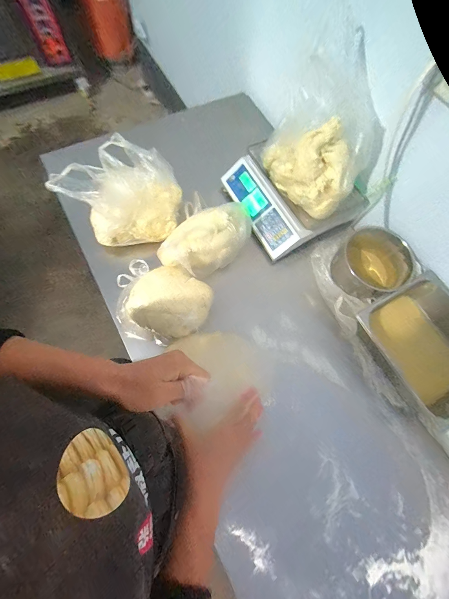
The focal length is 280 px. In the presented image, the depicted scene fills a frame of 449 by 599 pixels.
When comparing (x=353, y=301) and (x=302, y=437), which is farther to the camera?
(x=353, y=301)

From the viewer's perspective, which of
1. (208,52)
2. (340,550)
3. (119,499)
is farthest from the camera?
(208,52)

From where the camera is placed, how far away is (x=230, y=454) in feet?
1.608

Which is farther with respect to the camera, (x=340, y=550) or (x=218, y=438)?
(x=340, y=550)

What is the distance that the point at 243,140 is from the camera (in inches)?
45.59

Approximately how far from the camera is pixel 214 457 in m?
0.471

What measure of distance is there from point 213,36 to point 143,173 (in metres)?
1.658

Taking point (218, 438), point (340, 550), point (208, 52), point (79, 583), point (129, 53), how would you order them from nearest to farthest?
point (79, 583) → point (218, 438) → point (340, 550) → point (208, 52) → point (129, 53)

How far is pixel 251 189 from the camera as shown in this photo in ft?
2.826

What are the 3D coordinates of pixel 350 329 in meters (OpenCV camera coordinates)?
(0.355, 0.086, 0.775)

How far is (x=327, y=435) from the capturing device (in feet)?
2.261

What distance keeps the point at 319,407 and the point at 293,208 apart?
54.8 centimetres

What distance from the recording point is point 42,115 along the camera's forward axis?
83.00 inches

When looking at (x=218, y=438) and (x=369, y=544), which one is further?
(x=369, y=544)

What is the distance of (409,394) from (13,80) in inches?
114.41

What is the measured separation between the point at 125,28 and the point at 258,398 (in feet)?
8.568

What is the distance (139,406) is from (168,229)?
23.57 inches

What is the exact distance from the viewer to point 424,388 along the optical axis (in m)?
0.789

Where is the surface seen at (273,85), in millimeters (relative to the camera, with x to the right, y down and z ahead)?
(323, -1399, 1804)

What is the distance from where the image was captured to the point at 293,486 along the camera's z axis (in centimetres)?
65.1

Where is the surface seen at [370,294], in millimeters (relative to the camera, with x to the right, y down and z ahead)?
(410, -14, 775)

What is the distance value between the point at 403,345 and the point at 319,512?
20.37 inches

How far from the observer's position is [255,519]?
24.65 inches
